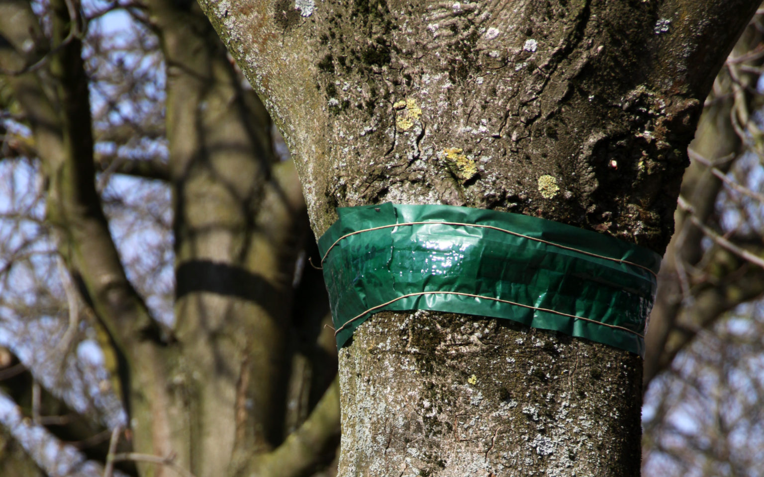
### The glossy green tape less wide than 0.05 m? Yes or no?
no

